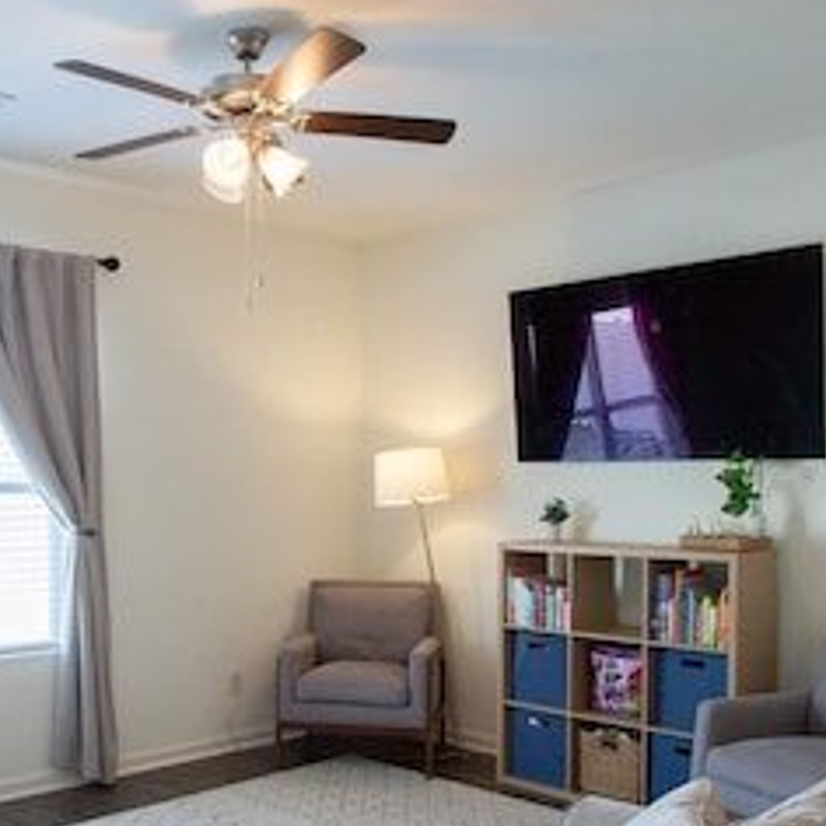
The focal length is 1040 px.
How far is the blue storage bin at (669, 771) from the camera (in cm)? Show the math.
Endpoints: (655, 733), (655, 800)
Physical size ~ 27.3 cm
Size in pixels = 800 - 733 = 67 px
Distance = focal length * physical size / size in pixels = 1040 * 27.3 / 67 = 423.8 cm
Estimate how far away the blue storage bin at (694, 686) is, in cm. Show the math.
Endpoints: (689, 650), (689, 732)
Physical size ~ 33.0 cm
Size in pixels = 732 - 650 = 82 px
Distance = focal length * physical size / size in pixels = 1040 * 33.0 / 82 = 418.5 cm
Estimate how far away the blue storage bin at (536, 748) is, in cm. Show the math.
Endpoints: (536, 711), (536, 786)
Physical size ~ 33.4 cm
Size in pixels = 786 - 711 = 75 px
Distance = focal length * physical size / size in pixels = 1040 * 33.4 / 75 = 463.1 cm
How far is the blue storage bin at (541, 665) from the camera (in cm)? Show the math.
Endpoints: (536, 633), (536, 705)
Physical size ~ 32.1 cm
Size in pixels = 705 - 633 = 72 px
Distance = focal length * physical size / size in pixels = 1040 * 32.1 / 72 = 463.7 cm
